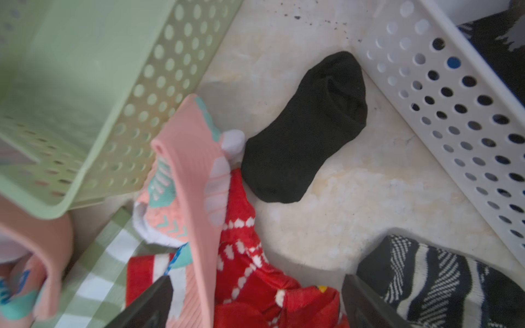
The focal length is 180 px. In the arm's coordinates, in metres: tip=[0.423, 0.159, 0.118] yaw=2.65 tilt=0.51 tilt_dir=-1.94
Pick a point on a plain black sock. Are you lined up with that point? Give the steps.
Plain black sock: pixel (306, 127)
Spot straight below the gripper: (266, 229)
Offset right in the picture ~ 0.040 m
Offset up in the picture ~ 0.097 m
Picture right, in the arm's axes = (cos(yaw), sin(yaw)) = (cos(2.65), sin(2.65)) = (-0.882, 0.472)
Picture up, in the arm's axes = (-sin(yaw), cos(yaw)) = (-0.472, -0.882)
Move = offset right * picture right + offset up * picture up = 0.040 * (-0.882, 0.472) + 0.097 * (-0.472, -0.882) = (-0.081, -0.067) m
New position = tip + move = (0.423, 0.159) + (-0.081, -0.067) = (0.342, 0.092) m
Length of the move = sqrt((-0.081)**2 + (-0.067)**2) = 0.105 m
Lined up (within 0.02 m)? 0.105 >= 0.02, so no
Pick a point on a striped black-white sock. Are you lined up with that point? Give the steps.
Striped black-white sock: pixel (426, 278)
Spot straight below the gripper: (266, 229)
Offset right in the picture ~ 0.153 m
Offset up in the picture ~ -0.037 m
Picture right, in the arm's axes = (cos(yaw), sin(yaw)) = (cos(2.65), sin(2.65)) = (-0.882, 0.472)
Picture up, in the arm's axes = (-sin(yaw), cos(yaw)) = (-0.472, -0.882)
Move = offset right * picture right + offset up * picture up = 0.153 * (-0.882, 0.472) + (-0.037) * (-0.472, -0.882) = (-0.117, 0.105) m
New position = tip + move = (0.423, 0.159) + (-0.117, 0.105) = (0.306, 0.264) m
Length of the move = sqrt((-0.117)**2 + 0.105**2) = 0.157 m
Lined up (within 0.02 m)? 0.157 >= 0.02, so no
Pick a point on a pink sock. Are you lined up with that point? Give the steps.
Pink sock: pixel (192, 159)
Spot straight below the gripper: (266, 229)
Offset right in the picture ~ -0.050 m
Offset up in the picture ~ 0.062 m
Picture right, in the arm's axes = (cos(yaw), sin(yaw)) = (cos(2.65), sin(2.65)) = (-0.882, 0.472)
Picture up, in the arm's axes = (-sin(yaw), cos(yaw)) = (-0.472, -0.882)
Move = offset right * picture right + offset up * picture up = -0.050 * (-0.882, 0.472) + 0.062 * (-0.472, -0.882) = (0.015, -0.078) m
New position = tip + move = (0.423, 0.159) + (0.015, -0.078) = (0.438, 0.081) m
Length of the move = sqrt(0.015**2 + (-0.078)**2) = 0.079 m
Lined up (within 0.02 m)? 0.079 >= 0.02, so no
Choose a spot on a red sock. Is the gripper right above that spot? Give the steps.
Red sock: pixel (244, 256)
Spot straight below the gripper: (266, 229)
Offset right in the picture ~ -0.023 m
Offset up in the picture ~ -0.023 m
Picture right, in the arm's axes = (cos(yaw), sin(yaw)) = (cos(2.65), sin(2.65)) = (-0.882, 0.472)
Picture up, in the arm's axes = (-sin(yaw), cos(yaw)) = (-0.472, -0.882)
Move = offset right * picture right + offset up * picture up = -0.023 * (-0.882, 0.472) + (-0.023) * (-0.472, -0.882) = (0.031, 0.009) m
New position = tip + move = (0.423, 0.159) + (0.031, 0.009) = (0.454, 0.168) m
Length of the move = sqrt(0.031**2 + 0.009**2) = 0.032 m
Lined up (within 0.02 m)? 0.032 >= 0.02, so no
